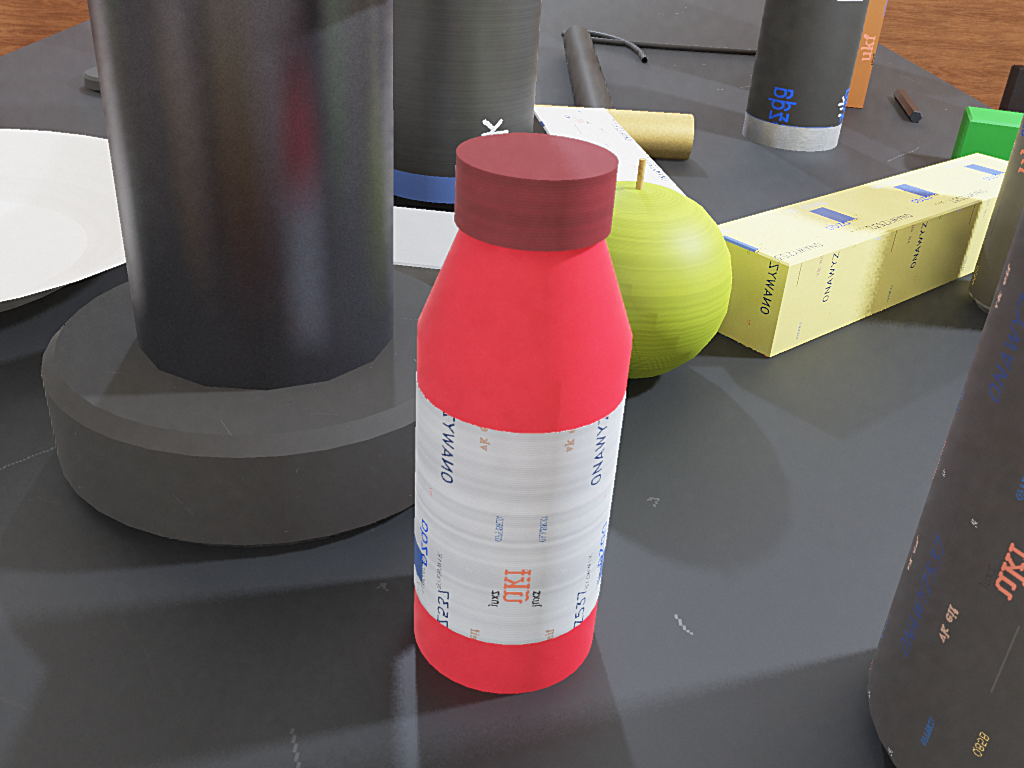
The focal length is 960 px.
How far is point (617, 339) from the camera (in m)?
0.18
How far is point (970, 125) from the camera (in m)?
0.57
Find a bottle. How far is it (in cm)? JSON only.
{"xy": [518, 414], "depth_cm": 17.9}
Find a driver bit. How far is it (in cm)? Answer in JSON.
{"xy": [908, 105], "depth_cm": 73.2}
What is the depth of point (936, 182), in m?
0.45
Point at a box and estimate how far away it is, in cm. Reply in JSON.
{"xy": [855, 251], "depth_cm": 37.4}
